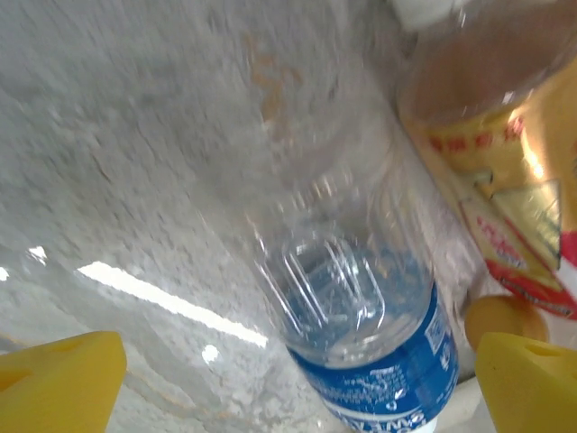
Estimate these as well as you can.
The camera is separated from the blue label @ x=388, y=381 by twelve centimetres.
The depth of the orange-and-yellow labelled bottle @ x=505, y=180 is thirteen centimetres.
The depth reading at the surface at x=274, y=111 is fourteen centimetres.
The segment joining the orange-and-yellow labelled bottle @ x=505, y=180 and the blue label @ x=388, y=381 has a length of eight centimetres.
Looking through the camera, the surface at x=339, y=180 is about sixteen centimetres away.
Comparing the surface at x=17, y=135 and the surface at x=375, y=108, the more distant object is the surface at x=375, y=108.
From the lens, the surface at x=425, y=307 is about thirteen centimetres away.
